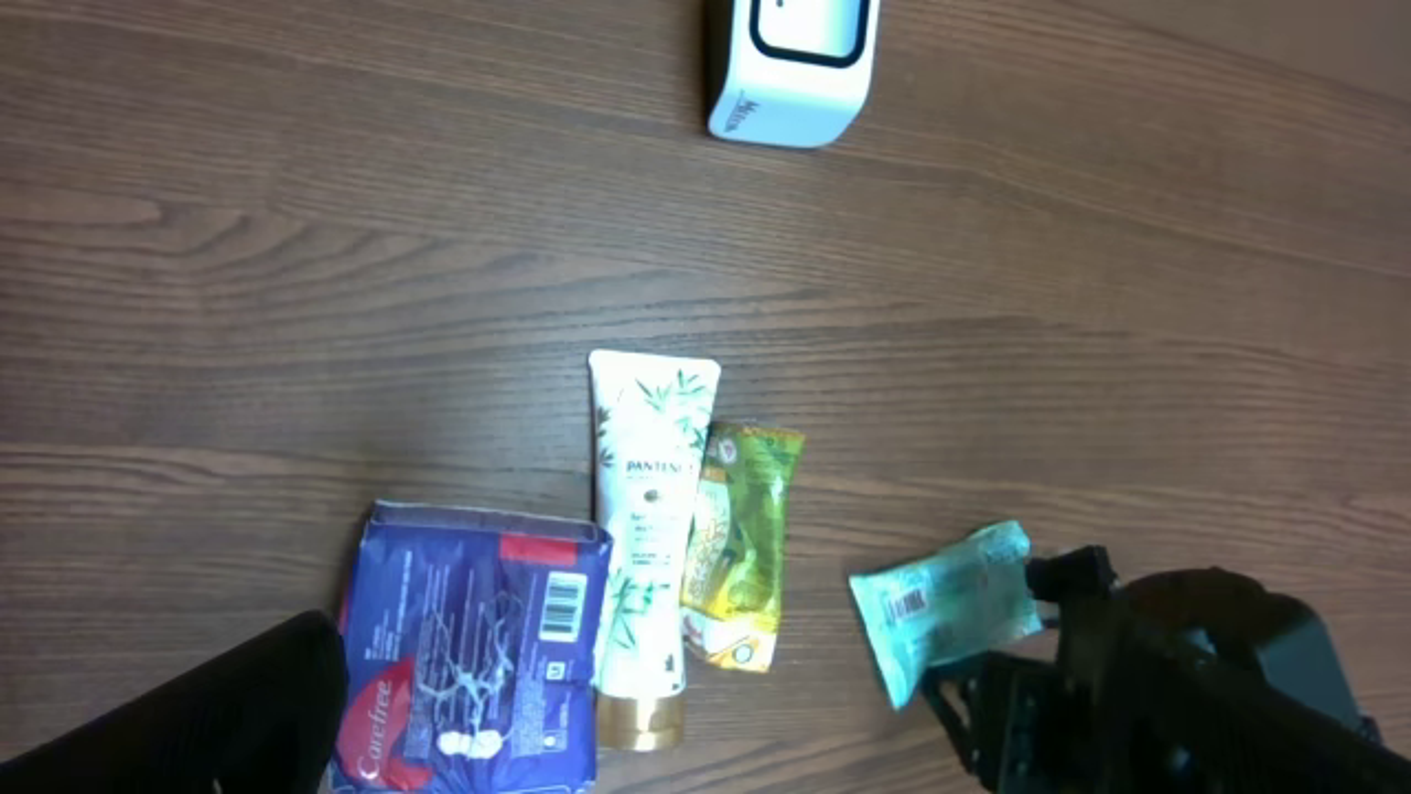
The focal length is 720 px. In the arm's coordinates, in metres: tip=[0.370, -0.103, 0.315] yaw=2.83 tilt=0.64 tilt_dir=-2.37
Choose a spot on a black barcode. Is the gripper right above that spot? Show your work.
Black barcode: pixel (565, 594)
Where the gripper would land: (520, 518)
Error right in the picture ≈ 0.022 m
Error up in the picture ≈ -0.036 m
Picture right, in the arm's axes = (cos(yaw), sin(yaw)) = (cos(2.83), sin(2.83)) = (-0.952, 0.307)
Picture up, in the arm's axes = (-sin(yaw), cos(yaw)) = (-0.307, -0.952)
Move = error right × picture right + error up × picture up = 0.022 × (-0.952, 0.307) + (-0.036) × (-0.307, -0.952) = (-0.010, 0.041) m
Target = tip + move = (0.370, -0.103) + (-0.010, 0.041) = (0.360, -0.062) m
Distance to move = √((-0.010)² + 0.041²) = 0.042 m
Lined up (within 0.02 m)? 0.042 ≥ 0.02, so no
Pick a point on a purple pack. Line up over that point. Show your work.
Purple pack: pixel (472, 605)
Where the gripper would land: (520, 518)
Error right in the picture ≈ -0.021 m
Error up in the picture ≈ -0.039 m
Picture right, in the arm's axes = (cos(yaw), sin(yaw)) = (cos(2.83), sin(2.83)) = (-0.952, 0.307)
Picture up, in the arm's axes = (-sin(yaw), cos(yaw)) = (-0.307, -0.952)
Move = error right × picture right + error up × picture up = -0.021 × (-0.952, 0.307) + (-0.039) × (-0.307, -0.952) = (0.032, 0.031) m
Target = tip + move = (0.370, -0.103) + (0.032, 0.031) = (0.402, -0.072) m
Distance to move = √(0.032² + 0.031²) = 0.045 m
Already lined up (within 0.02 m)? 0.045 ≥ 0.02, so no
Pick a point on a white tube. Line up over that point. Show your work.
White tube: pixel (653, 389)
Where the gripper would land: (520, 518)
Error right in the picture ≈ 0.075 m
Error up in the picture ≈ 0.071 m
Picture right, in the arm's axes = (cos(yaw), sin(yaw)) = (cos(2.83), sin(2.83)) = (-0.952, 0.307)
Picture up, in the arm's axes = (-sin(yaw), cos(yaw)) = (-0.307, -0.952)
Move = error right × picture right + error up × picture up = 0.075 × (-0.952, 0.307) + 0.071 × (-0.307, -0.952) = (-0.093, -0.045) m
Target = tip + move = (0.370, -0.103) + (-0.093, -0.045) = (0.277, -0.148) m
Distance to move = √((-0.093)² + (-0.045)²) = 0.103 m
Already lined up (within 0.02 m)? 0.103 ≥ 0.02, so no
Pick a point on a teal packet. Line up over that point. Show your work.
Teal packet: pixel (949, 605)
Where the gripper would land: (520, 518)
Error right in the picture ≈ 0.283 m
Error up in the picture ≈ -0.062 m
Picture right, in the arm's axes = (cos(yaw), sin(yaw)) = (cos(2.83), sin(2.83)) = (-0.952, 0.307)
Picture up, in the arm's axes = (-sin(yaw), cos(yaw)) = (-0.307, -0.952)
Move = error right × picture right + error up × picture up = 0.283 × (-0.952, 0.307) + (-0.062) × (-0.307, -0.952) = (-0.250, 0.146) m
Target = tip + move = (0.370, -0.103) + (-0.250, 0.146) = (0.120, 0.043) m
Distance to move = √((-0.250)² + 0.146²) = 0.290 m
Already lined up (within 0.02 m)? 0.290 ≥ 0.02, so no
